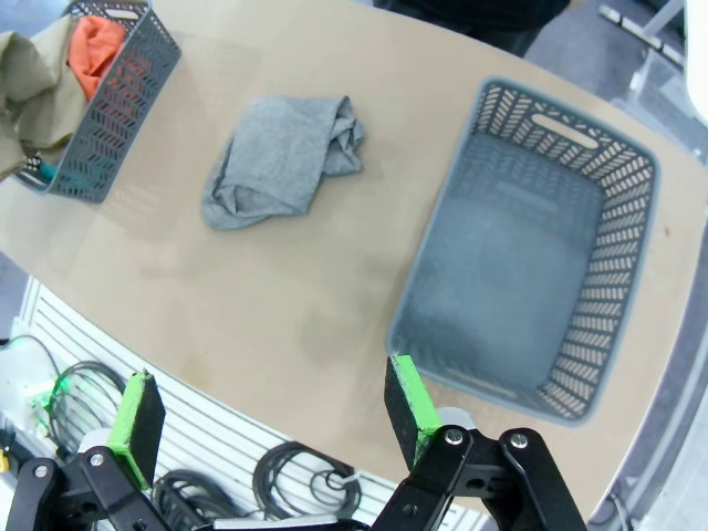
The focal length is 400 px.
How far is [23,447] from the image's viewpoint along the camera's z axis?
671mm

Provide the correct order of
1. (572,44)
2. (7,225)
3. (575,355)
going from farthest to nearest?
(572,44), (7,225), (575,355)

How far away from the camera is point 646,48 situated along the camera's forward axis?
49.86 inches

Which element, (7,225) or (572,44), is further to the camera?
(572,44)

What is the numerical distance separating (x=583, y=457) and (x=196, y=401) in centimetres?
61.5

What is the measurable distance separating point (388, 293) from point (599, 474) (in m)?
0.388

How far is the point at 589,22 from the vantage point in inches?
51.25

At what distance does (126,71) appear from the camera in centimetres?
43.7

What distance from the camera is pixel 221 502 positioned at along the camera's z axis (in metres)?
0.608

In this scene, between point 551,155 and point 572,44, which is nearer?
point 551,155

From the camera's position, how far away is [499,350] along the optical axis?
45.5 cm

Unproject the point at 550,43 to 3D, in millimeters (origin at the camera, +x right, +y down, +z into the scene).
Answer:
(804, -939, 1316)

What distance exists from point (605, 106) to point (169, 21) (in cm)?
69.9

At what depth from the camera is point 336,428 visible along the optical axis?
0.477 m

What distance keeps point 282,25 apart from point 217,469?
74.0cm

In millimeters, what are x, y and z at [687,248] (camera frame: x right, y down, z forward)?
(474, -37, 430)

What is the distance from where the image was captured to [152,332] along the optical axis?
0.508m

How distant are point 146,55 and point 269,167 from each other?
0.261 meters

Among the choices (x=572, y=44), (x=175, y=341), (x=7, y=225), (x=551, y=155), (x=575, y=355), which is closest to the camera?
(x=575, y=355)

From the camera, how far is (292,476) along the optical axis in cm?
61.7

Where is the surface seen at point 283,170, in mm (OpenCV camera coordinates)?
(-82, -123, 465)

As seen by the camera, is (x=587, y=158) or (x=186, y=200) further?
(x=186, y=200)

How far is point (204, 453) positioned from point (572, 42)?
6.127ft
